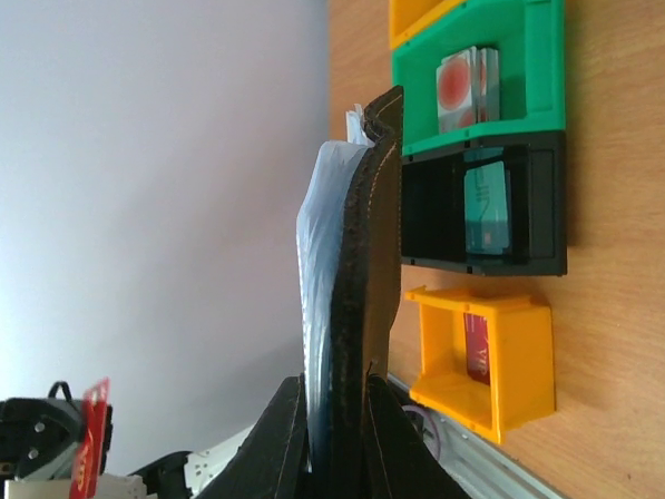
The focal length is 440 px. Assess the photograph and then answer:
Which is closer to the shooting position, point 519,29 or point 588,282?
point 588,282

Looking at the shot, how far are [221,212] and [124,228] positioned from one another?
7.05 inches

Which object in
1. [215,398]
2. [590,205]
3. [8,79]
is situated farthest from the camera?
[215,398]

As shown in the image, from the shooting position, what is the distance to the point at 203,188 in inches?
33.37

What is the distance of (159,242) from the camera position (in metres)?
0.827

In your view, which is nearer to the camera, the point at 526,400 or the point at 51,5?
the point at 526,400

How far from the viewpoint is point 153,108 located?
794 millimetres

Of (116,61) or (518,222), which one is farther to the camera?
(116,61)

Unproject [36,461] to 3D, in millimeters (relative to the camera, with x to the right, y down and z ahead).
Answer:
(-243, 174, 357)

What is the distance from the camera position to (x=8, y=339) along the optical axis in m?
0.746

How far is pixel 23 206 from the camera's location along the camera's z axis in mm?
730

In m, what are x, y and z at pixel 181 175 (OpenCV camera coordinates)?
(-0.288, -0.141, 0.828)

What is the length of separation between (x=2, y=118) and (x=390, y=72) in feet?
2.066

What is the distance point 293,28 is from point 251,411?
0.808 m

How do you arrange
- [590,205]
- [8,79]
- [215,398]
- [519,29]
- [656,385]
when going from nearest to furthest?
[656,385] → [590,205] → [519,29] → [8,79] → [215,398]

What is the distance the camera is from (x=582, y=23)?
363 millimetres

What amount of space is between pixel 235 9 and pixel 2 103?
1.429 ft

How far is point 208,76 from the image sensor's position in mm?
826

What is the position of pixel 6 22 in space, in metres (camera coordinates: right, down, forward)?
(-0.525, -0.364, 0.690)

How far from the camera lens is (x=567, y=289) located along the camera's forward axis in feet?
1.288

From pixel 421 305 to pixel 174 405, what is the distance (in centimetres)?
60.4

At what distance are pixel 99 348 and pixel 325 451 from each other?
34.11 inches

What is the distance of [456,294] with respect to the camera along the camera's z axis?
46.8 centimetres
